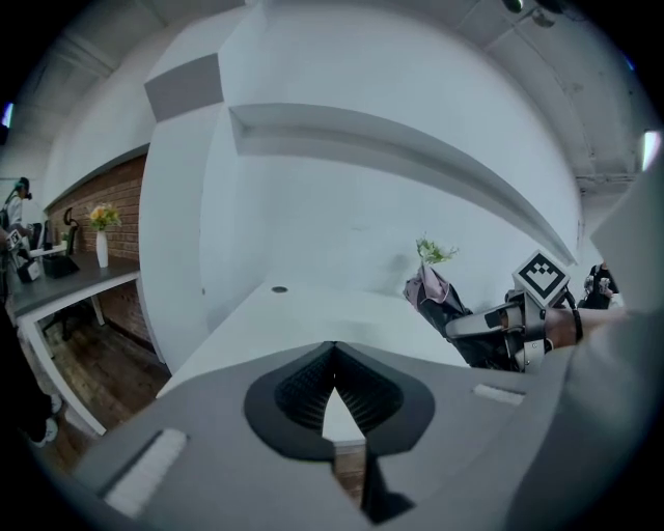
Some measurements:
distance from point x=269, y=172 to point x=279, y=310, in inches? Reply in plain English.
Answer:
Point x=279, y=310 lies at a distance from point x=269, y=172 of about 21.8in.
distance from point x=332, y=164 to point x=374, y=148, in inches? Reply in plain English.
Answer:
Point x=374, y=148 lies at a distance from point x=332, y=164 of about 8.0in.
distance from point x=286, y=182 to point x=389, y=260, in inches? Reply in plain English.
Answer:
Point x=389, y=260 lies at a distance from point x=286, y=182 of about 22.3in.
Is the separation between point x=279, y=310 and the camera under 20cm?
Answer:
nope
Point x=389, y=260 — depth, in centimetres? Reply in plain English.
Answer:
The range from the camera to point x=389, y=260 is 69.5cm.
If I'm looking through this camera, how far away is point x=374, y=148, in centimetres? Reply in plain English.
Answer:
The camera sees point x=374, y=148 at a depth of 58.6cm.
